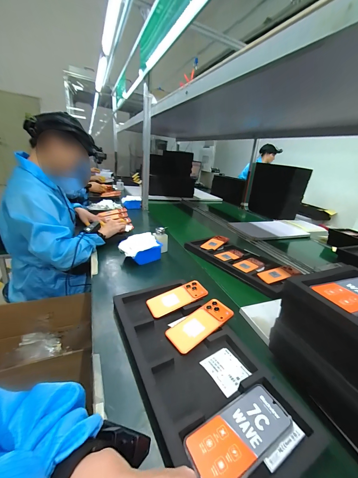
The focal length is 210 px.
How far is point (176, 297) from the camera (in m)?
0.598
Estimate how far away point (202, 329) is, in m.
0.511
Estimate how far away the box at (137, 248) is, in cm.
84.0
